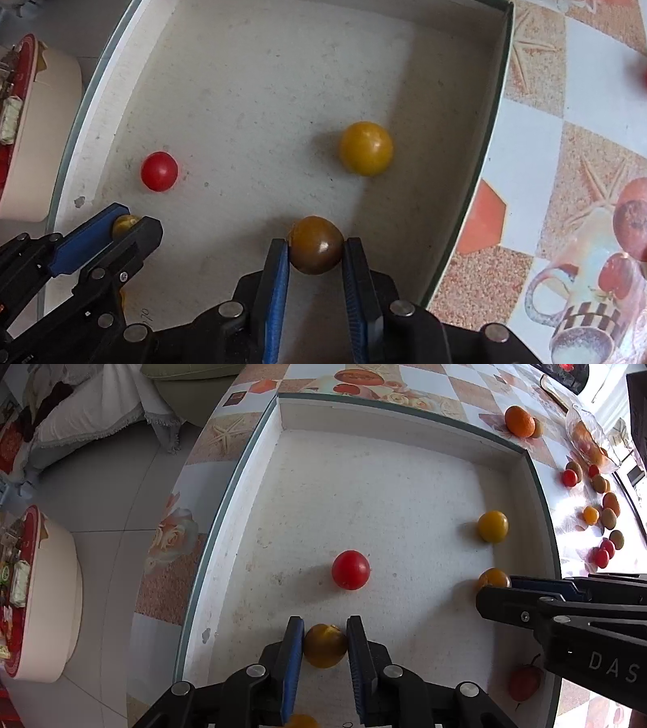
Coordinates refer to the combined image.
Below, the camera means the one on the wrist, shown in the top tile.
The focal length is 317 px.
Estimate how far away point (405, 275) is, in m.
0.120
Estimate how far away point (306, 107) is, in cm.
14.4
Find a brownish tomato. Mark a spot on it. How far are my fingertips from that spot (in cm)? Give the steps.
Where the fingertips would meet: at (317, 256), depth ≈ 12.9 cm
Brownish tomato: at (315, 244), depth ≈ 11.3 cm
Forward = object depth - fingertip depth = 11.3 - 12.9 = -1.6 cm
Right of the fingertips ≈ -0.1 cm
Down from the fingertips ≈ -0.9 cm
Straight-line distance = sqrt(forward^2 + right^2 + down^2) = sqrt((-1.6)^2 + (-0.1)^2 + (-0.9)^2) = 1.8 cm
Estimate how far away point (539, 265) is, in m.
0.107
